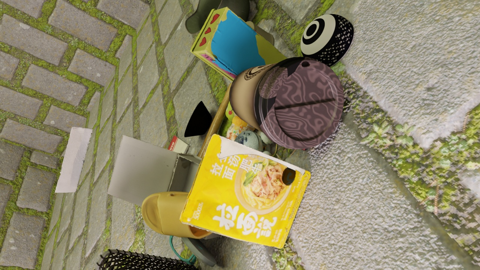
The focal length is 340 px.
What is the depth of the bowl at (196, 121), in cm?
106.2
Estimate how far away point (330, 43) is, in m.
0.710
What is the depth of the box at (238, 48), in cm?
83.5
